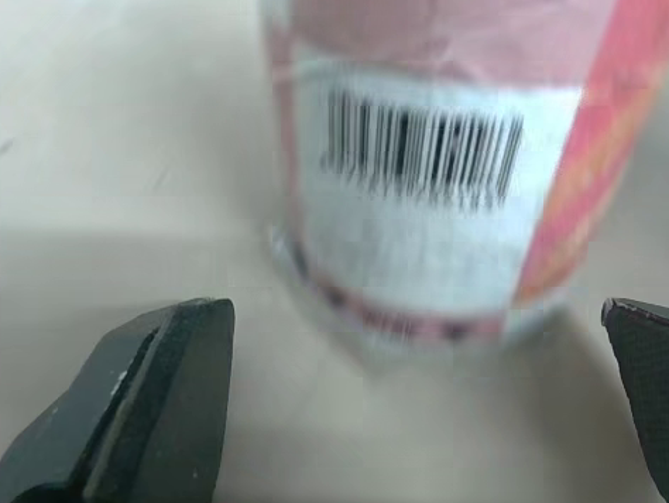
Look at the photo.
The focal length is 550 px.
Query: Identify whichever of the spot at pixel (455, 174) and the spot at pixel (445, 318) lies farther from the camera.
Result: spot at pixel (445, 318)
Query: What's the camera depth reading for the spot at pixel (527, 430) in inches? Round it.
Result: 4
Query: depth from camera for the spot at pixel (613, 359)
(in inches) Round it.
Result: 4
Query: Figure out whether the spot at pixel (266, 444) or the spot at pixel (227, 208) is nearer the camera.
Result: spot at pixel (266, 444)
